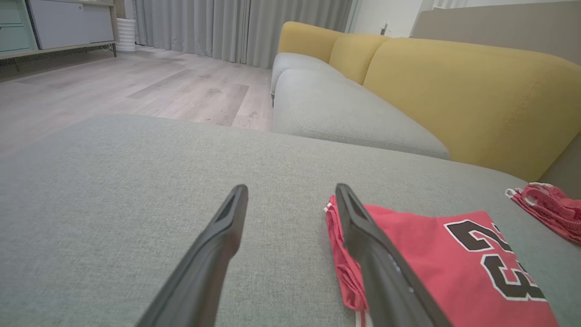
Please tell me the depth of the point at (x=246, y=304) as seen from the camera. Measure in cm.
17.2 cm.
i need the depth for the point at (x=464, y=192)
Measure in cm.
36.9 cm.
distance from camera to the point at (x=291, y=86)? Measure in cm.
104.3 cm.
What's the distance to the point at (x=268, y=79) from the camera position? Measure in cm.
273.9 cm.
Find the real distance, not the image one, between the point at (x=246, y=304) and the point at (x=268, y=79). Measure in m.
2.873 m.
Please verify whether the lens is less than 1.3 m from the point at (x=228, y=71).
Nope.
